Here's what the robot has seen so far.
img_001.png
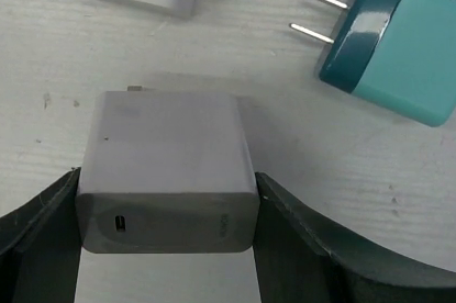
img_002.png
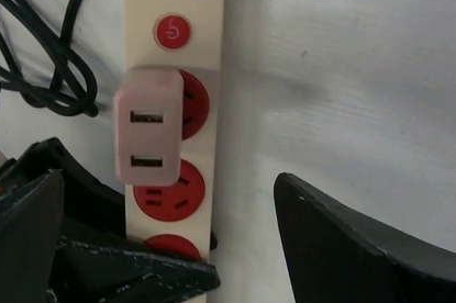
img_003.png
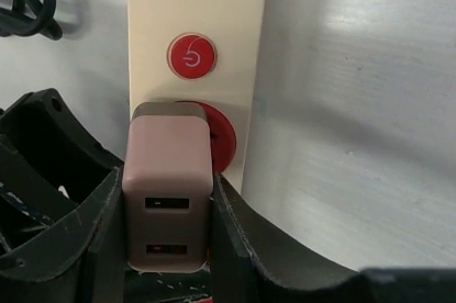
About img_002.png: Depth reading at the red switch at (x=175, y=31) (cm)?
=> 19.3 cm
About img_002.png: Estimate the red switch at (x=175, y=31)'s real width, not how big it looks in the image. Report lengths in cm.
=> 1.6 cm
